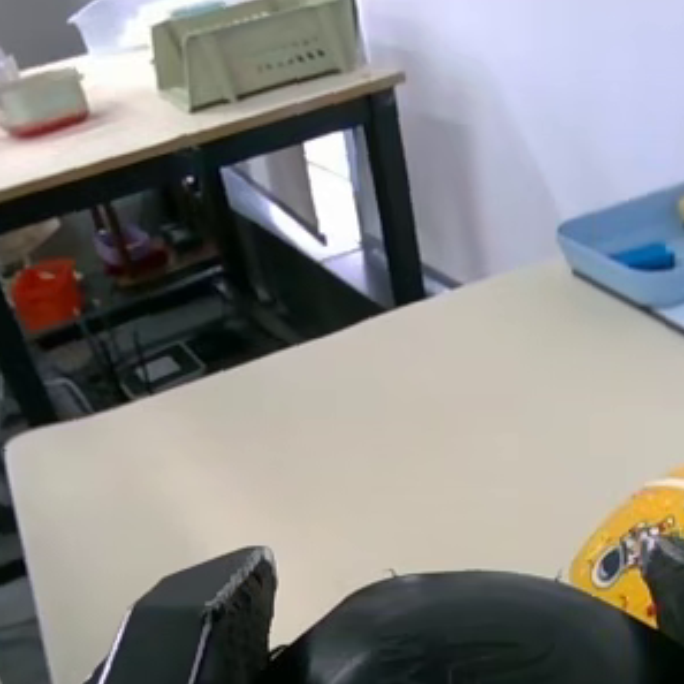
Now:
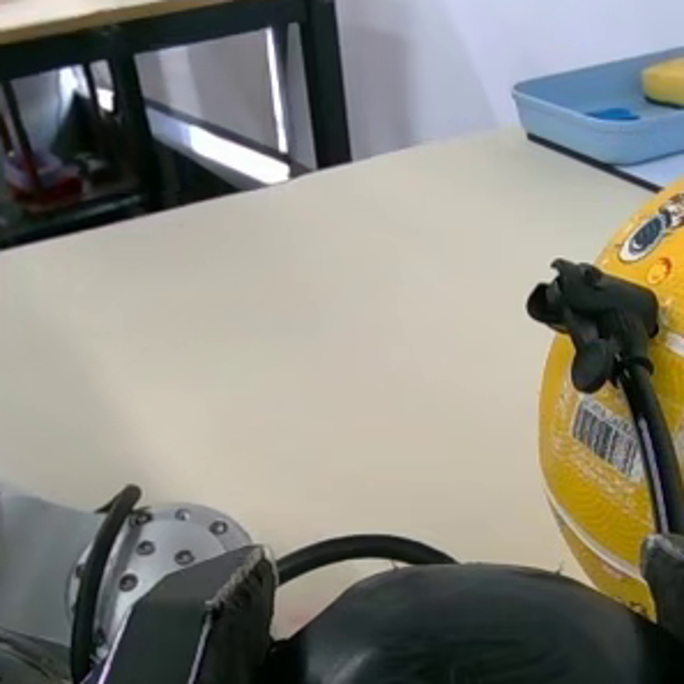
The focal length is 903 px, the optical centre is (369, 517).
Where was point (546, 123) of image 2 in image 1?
[588, 265]
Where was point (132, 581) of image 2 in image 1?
out of view
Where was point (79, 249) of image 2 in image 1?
[172, 405]
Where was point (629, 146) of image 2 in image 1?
[664, 290]
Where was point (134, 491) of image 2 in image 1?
out of view
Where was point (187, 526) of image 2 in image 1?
out of view
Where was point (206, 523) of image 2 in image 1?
out of view
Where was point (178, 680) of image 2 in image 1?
on the gripper
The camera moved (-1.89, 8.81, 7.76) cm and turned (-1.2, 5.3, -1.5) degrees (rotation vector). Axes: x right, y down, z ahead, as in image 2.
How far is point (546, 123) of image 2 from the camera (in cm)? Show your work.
Same point in image 1: (588, 265)
Lens distortion: small
With the camera's turn undone = (588, 265) rotated by (1.2, -5.3, 1.5) degrees = (509, 254)
Parallax in y = 254 − 123 = 131 px
Pixels from centre = 254 − 517 = -263 px
Depth = (focal length × move down − pixels from centre × move ahead) / parallax = (903 × 8.81 − (-263) × 7.76) / 131 = (7955.43 − (-2040.88)) / 131 = 9996.31 / 131 = 76.3 cm
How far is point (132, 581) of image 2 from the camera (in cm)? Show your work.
Same point in image 1: out of view, so can't triangulate
Depth by eye ≈ 25.6 cm
